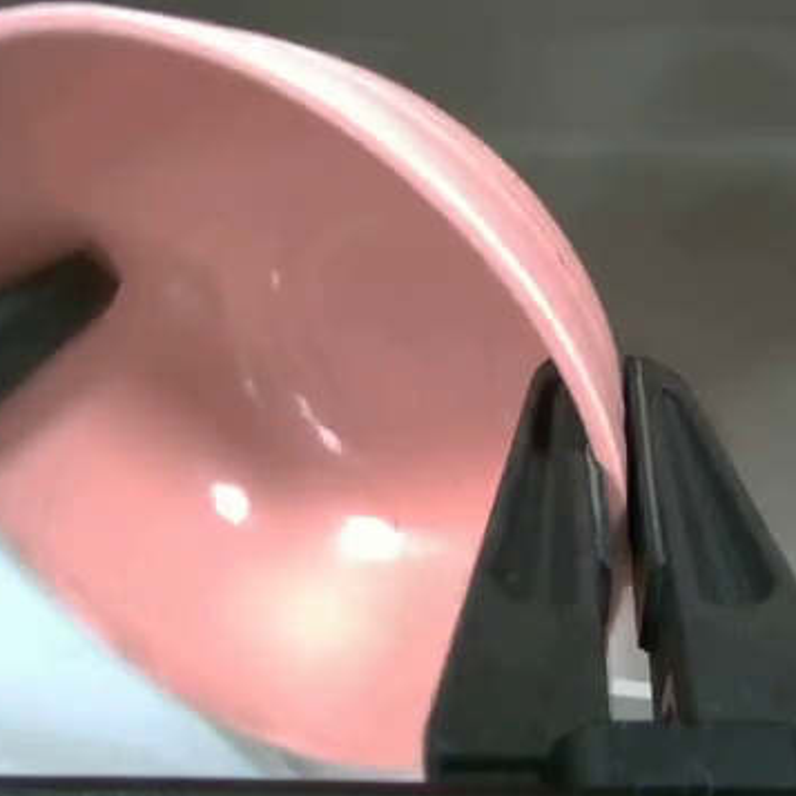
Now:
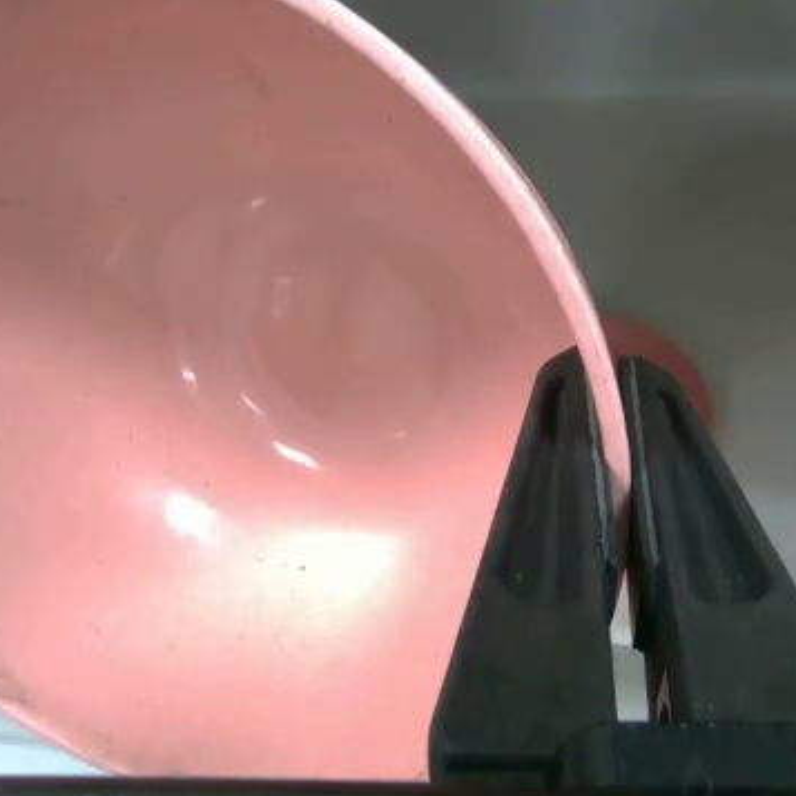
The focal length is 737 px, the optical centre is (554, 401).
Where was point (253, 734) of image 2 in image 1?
out of view
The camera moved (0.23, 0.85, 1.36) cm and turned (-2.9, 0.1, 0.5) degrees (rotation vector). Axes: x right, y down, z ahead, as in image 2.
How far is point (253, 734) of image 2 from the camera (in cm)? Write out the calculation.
Match in image 1: out of view, so can't triangulate
Estimated depth ≈ 15.1 cm
